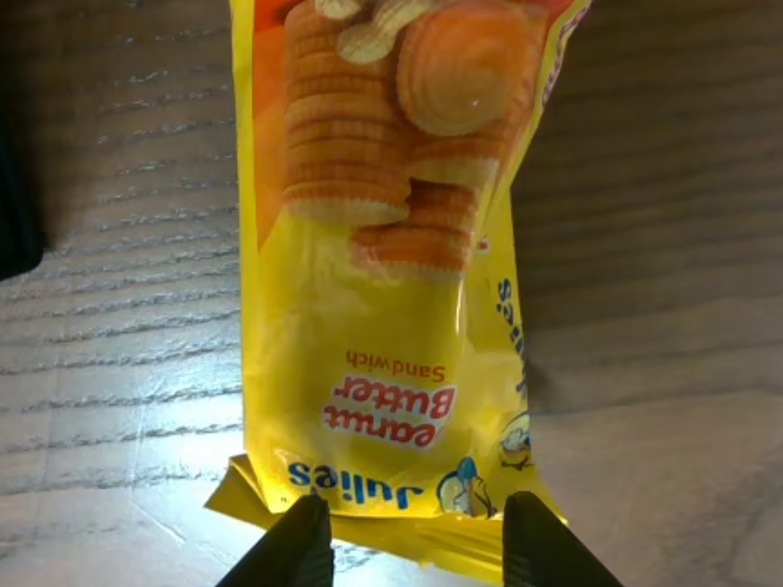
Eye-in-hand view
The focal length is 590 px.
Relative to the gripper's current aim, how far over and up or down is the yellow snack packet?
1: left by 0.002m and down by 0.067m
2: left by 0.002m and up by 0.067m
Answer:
2: left by 0.002m and up by 0.067m
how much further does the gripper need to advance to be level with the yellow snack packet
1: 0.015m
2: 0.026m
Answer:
1: 0.015m
